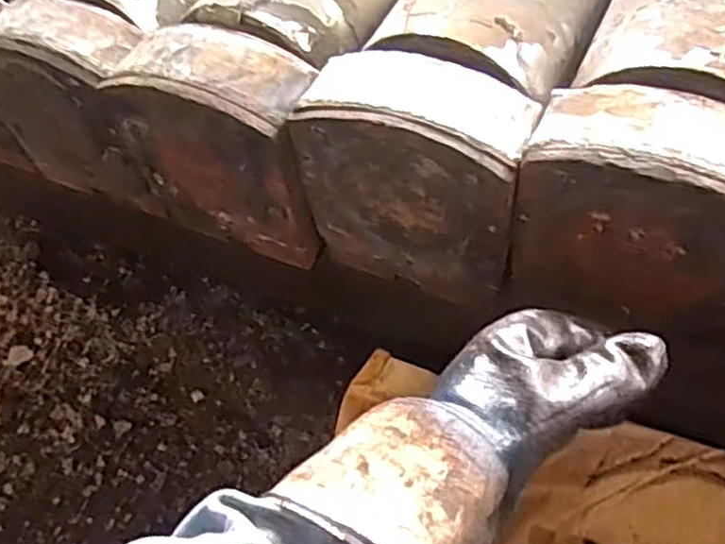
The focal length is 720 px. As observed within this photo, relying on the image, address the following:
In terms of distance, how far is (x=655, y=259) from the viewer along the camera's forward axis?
43.8 centimetres

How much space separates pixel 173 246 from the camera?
106.1 cm

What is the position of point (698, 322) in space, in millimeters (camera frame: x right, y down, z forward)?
(220, 32, 473)

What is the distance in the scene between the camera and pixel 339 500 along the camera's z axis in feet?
0.99

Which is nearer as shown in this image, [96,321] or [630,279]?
[630,279]

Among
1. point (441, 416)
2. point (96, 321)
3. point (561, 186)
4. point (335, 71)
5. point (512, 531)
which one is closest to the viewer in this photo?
point (441, 416)

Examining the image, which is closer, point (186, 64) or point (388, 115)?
point (388, 115)

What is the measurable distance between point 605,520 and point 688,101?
1.634ft

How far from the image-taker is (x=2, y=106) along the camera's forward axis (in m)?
0.67

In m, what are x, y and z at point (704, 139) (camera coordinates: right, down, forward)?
(0.193, -0.075, 0.400)

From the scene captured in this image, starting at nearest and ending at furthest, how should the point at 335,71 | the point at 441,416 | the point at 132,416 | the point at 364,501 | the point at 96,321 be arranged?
the point at 364,501 < the point at 441,416 < the point at 335,71 < the point at 132,416 < the point at 96,321

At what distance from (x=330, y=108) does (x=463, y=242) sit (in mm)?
131

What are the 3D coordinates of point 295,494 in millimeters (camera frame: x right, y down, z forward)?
(-28, 93, 310)

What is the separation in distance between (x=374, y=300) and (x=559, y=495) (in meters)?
0.33

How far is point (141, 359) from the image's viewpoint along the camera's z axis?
97.0cm

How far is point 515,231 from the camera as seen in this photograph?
488 mm

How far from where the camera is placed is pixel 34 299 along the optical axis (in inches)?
41.17

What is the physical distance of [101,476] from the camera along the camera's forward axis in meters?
0.88

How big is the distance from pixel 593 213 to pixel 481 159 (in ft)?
0.25

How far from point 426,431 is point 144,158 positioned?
0.38 metres

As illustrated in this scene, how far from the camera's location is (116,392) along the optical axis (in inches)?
37.37

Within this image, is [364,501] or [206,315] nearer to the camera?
[364,501]

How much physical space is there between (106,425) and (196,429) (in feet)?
0.39
